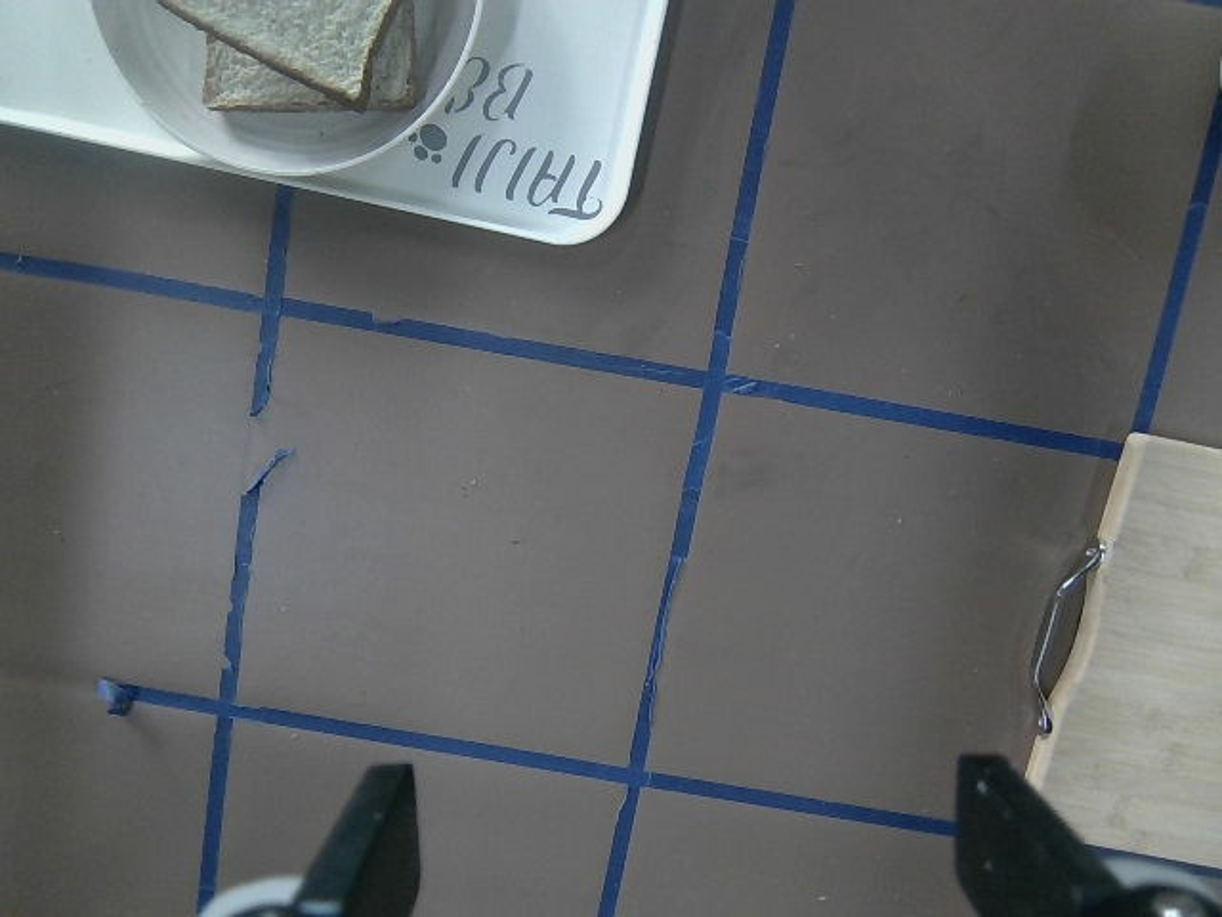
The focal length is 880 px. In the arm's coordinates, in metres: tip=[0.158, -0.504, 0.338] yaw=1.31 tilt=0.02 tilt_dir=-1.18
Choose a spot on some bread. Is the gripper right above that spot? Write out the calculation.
Bread: at (319, 42)
Spot straight below the gripper: (648, 498)
Error right in the picture: about -0.155 m
Error up in the picture: about 0.231 m
Picture right, in the arm's axes = (cos(yaw), sin(yaw)) = (cos(1.31), sin(1.31)) = (0.258, 0.966)
Picture up, in the arm's axes = (-sin(yaw), cos(yaw)) = (-0.966, 0.258)
Move = error right * picture right + error up * picture up = -0.155 * (0.258, 0.966) + 0.231 * (-0.966, 0.258) = (-0.263, -0.090) m
New position = tip + move = (0.158, -0.504) + (-0.263, -0.090) = (-0.105, -0.594) m
Distance to move = sqrt((-0.263)^2 + (-0.090)^2) = 0.278 m
Lined up (within 0.02 m)? 0.278 >= 0.02, so no
